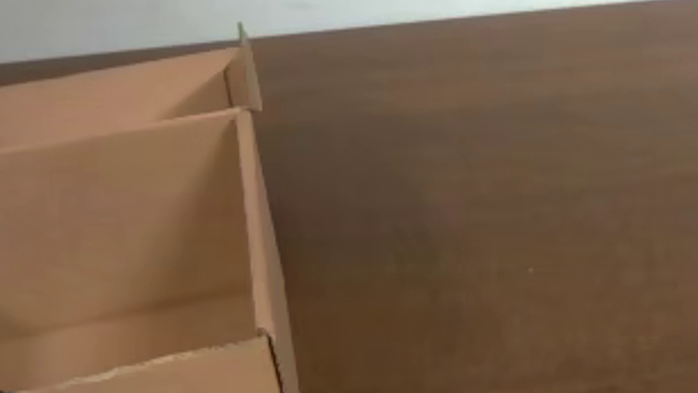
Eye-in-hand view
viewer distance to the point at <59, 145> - 31 centimetres.
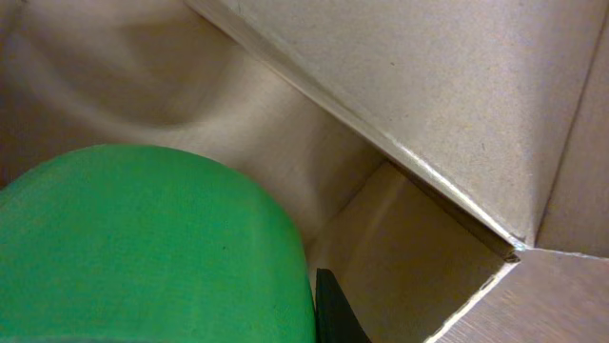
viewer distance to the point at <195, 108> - 16 centimetres.
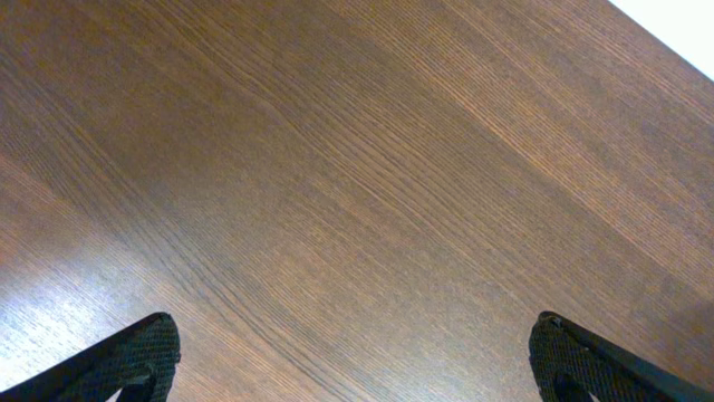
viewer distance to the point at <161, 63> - 32 centimetres.
